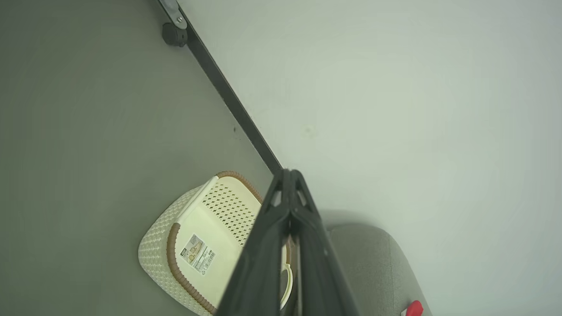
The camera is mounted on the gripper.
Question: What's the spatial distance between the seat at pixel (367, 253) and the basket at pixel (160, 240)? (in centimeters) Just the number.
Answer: 59.1

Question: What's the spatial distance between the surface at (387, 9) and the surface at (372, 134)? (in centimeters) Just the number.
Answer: 30.4

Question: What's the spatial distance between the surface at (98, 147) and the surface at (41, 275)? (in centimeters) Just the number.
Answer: 22.1

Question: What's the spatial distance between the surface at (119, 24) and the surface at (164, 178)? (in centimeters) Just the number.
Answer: 36.4

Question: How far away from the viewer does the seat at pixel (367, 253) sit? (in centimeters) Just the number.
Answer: 69.6

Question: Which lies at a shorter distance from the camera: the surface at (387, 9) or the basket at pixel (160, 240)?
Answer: basket at pixel (160, 240)

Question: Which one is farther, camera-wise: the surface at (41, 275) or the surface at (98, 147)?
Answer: surface at (98, 147)

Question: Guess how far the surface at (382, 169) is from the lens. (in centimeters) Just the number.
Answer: 71.1

